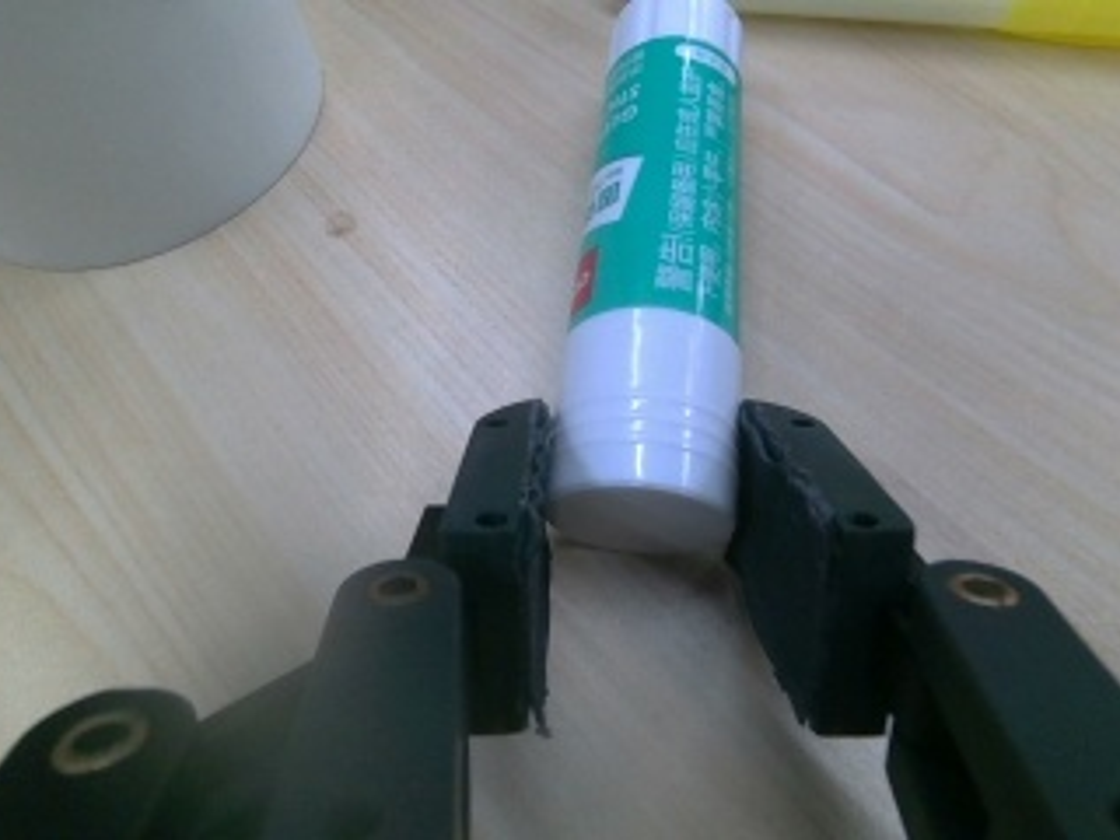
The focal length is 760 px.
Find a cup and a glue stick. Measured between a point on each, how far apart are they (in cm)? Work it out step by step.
Cup: at (85, 124), depth ≈ 12.1 cm
Glue stick: at (642, 495), depth ≈ 8.6 cm
Gap across the image ≈ 10.2 cm
Depth gap = 12.1 - 8.6 = 3.5 cm
Straight-line distance = √(gap across the image² + depth gap²) = √(10.2² + 3.5²) = 10.8 cm
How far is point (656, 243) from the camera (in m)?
0.098
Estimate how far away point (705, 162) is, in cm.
10.7
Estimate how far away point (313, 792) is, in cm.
4.7
